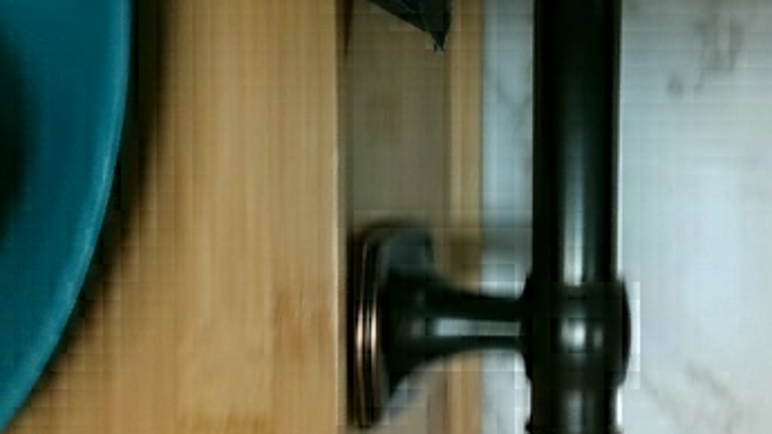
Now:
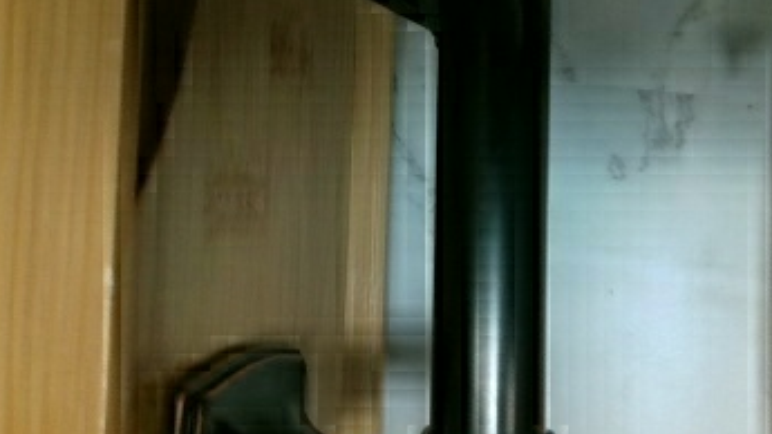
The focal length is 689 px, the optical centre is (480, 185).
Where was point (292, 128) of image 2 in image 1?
[415, 61]
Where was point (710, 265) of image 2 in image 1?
[755, 166]
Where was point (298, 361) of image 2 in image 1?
[426, 235]
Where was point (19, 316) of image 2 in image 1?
[276, 185]
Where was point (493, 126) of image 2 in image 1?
[576, 53]
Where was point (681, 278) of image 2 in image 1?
[730, 178]
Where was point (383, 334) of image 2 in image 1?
[480, 226]
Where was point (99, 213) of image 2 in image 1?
[325, 117]
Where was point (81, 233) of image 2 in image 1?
[314, 131]
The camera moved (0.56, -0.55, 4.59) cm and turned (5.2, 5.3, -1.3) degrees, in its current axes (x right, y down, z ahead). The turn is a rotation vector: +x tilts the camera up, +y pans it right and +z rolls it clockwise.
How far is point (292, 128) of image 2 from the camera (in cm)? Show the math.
In image 1: (415, 61)
Lens distortion: small
With the camera's turn undone = (415, 61) rotated by (-5.2, -5.3, 1.3) degrees = (353, 121)
Shift in x = 353 − 292 = 61 px
Pixels from centre = 353 − 480 = -127 px
Depth = (focal length × move right − pixels from centre × move ahead) / shift = (689 × 0.56 − (-127) × 4.59) / 61 = (385.84 − (-582.93)) / 61 = 968.77 / 61 = 15.9 cm
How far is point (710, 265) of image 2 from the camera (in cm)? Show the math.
In image 1: (755, 166)
Lens distortion: small
With the camera's turn undone = (755, 166) rotated by (-5.2, -5.3, 1.3) degrees = (684, 234)
Shift in y = 234 − 265 = -31 px
Pixels from centre = 234 − 185 = 49 px
Depth = (focal length × move down − pixels from centre × move ahead) / shift = (689 × (-0.55) − 49 × 4.59) / (-31) = (-378.95 − 224.91) / (-31) = -603.86 / (-31) = 19.5 cm
